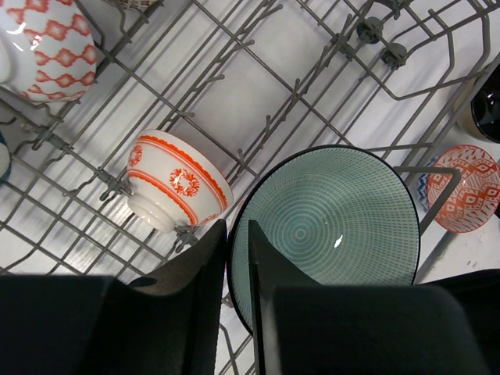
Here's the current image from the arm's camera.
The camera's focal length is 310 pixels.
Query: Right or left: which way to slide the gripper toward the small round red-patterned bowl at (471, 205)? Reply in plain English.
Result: To reach the small round red-patterned bowl at (471, 205), the hand has to go right.
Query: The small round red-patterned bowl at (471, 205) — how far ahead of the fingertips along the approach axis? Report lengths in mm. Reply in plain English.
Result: For the fingertips to be even with the small round red-patterned bowl at (471, 205), the arm must advance 183 mm.
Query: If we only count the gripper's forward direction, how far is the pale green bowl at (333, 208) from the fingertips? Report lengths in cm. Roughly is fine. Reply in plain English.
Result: To be level with the pale green bowl at (333, 208), the gripper must still advance 3 cm.
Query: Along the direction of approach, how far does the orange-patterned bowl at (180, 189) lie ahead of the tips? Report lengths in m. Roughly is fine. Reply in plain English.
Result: Ignoring sideways offset, the orange-patterned bowl at (180, 189) is ahead of the fingertips along the approach axis by 0.08 m.
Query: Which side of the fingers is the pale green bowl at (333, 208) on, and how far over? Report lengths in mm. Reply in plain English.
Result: In the left-right direction, the pale green bowl at (333, 208) is displaced from the claw by 60 mm right.
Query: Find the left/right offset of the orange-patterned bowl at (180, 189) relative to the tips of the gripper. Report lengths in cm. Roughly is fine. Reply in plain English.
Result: The lateral move that lines the hand up with the orange-patterned bowl at (180, 189) is 5 cm left.
